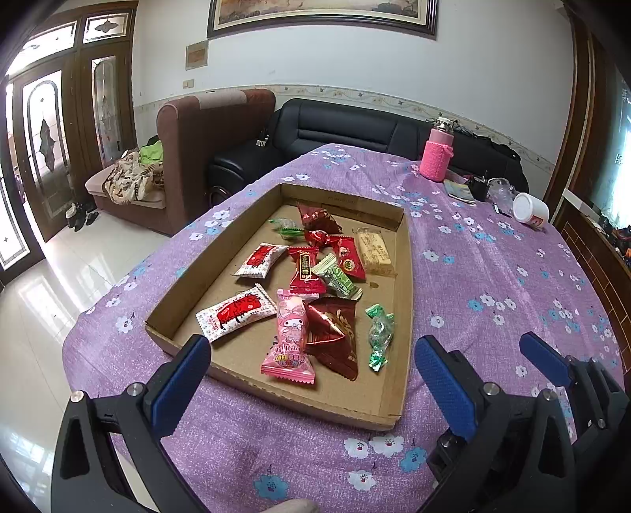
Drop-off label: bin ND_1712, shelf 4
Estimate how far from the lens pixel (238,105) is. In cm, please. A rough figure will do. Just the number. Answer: 126
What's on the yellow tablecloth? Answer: The tablecloth is purple with a flower pattern, not yellow, and a cardboard box of wrapped snacks sits on it.
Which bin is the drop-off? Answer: ND_1712
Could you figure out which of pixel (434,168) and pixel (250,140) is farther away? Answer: pixel (250,140)
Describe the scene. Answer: A shallow cardboard box holding small wrapped snacks, many in red packaging, sits on a table with a purple floral cloth. A pink bottle and a white cup are near the far edge of the table. Behind it are a black sofa, a brown armchair and wooden doors with glass panels.
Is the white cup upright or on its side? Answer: On its side
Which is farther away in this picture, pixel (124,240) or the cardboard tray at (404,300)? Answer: pixel (124,240)
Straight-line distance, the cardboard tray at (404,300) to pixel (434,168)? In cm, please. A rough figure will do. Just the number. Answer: 52
